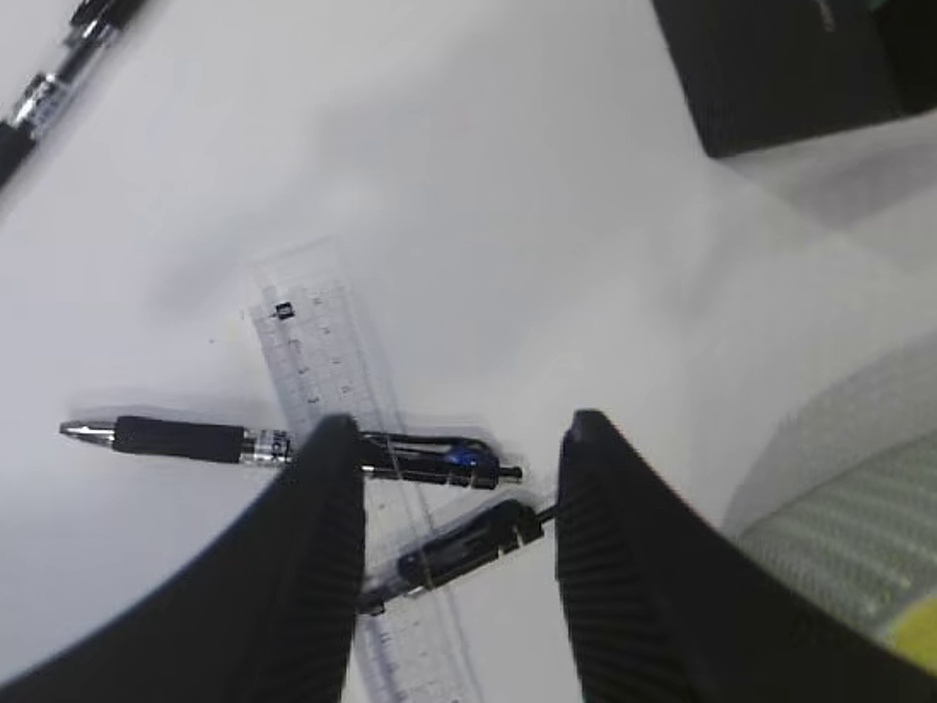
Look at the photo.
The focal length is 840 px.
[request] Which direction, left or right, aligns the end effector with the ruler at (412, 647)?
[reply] left
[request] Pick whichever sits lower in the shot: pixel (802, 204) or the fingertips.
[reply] the fingertips
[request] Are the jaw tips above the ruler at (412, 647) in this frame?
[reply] yes
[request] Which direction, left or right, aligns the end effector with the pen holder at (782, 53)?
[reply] right
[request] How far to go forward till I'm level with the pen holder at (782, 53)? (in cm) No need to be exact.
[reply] 15 centimetres
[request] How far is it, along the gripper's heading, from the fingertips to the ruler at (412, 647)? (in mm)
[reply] 106 millimetres
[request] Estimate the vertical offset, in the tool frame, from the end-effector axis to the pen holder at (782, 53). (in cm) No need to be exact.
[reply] up: 3 centimetres
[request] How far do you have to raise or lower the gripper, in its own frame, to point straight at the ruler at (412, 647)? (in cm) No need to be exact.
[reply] down: 16 centimetres
